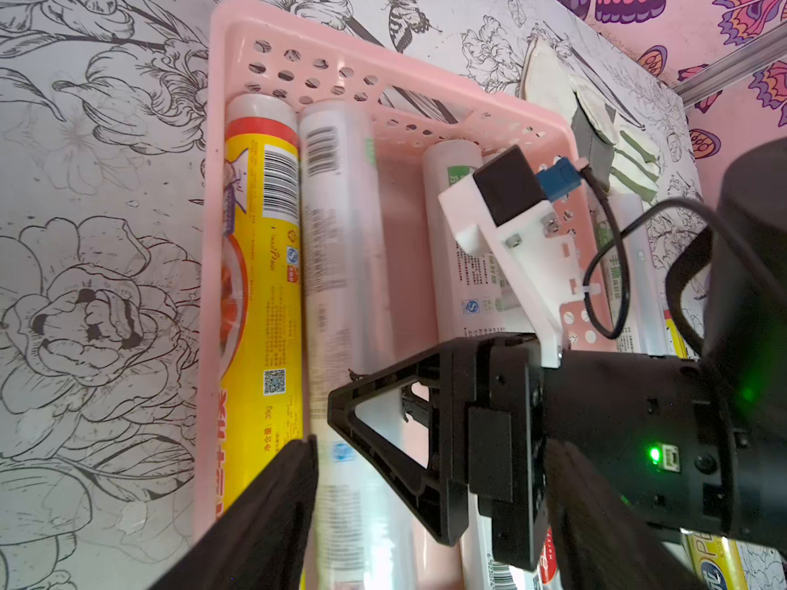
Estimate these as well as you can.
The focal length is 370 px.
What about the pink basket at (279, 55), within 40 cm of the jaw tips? Yes.
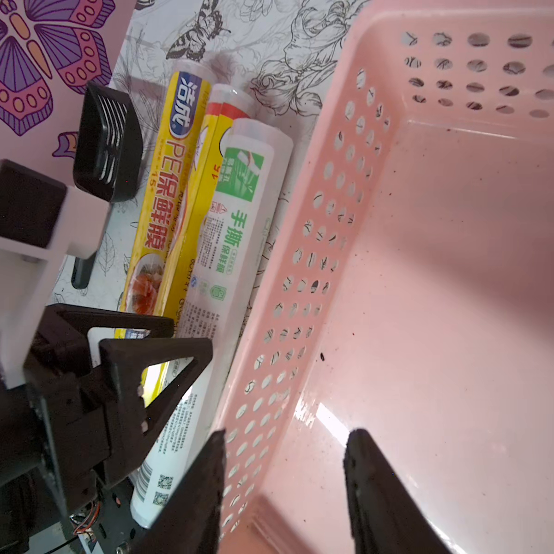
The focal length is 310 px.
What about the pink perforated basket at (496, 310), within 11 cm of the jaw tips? No.
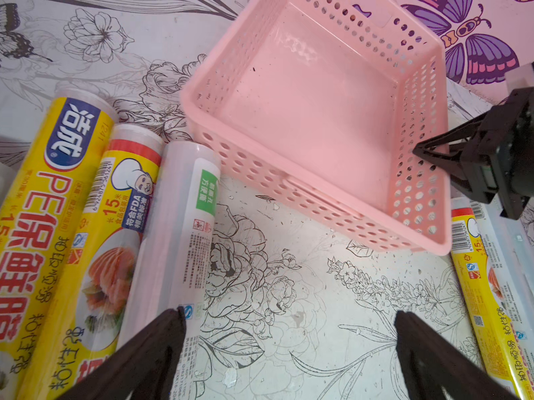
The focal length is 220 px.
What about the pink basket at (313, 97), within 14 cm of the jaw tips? No.
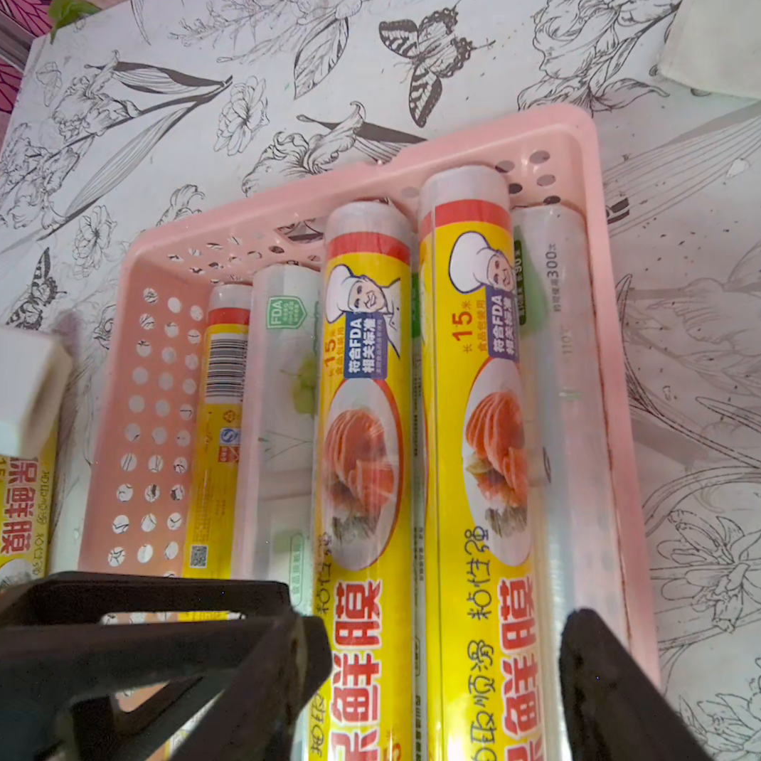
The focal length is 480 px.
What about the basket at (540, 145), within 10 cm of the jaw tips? No.
